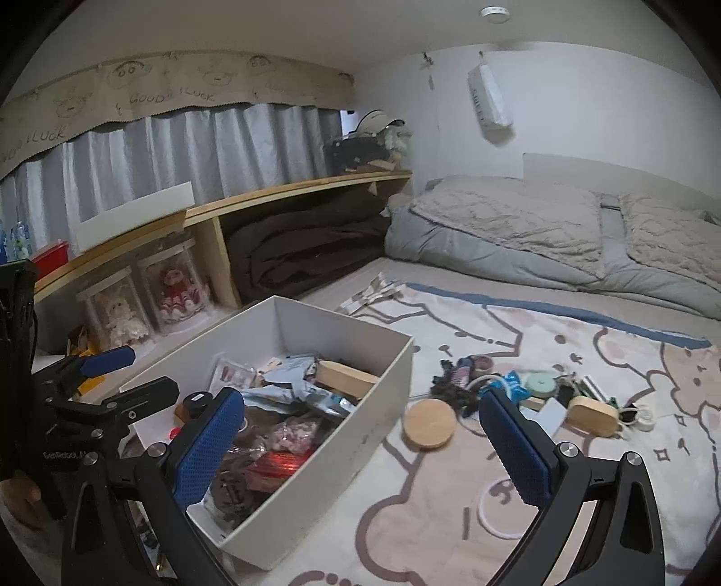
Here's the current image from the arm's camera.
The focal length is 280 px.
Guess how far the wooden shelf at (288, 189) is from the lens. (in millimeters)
720
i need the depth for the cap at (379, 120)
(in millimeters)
1034
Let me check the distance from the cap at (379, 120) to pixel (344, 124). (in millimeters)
331
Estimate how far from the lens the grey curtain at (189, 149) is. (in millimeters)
689
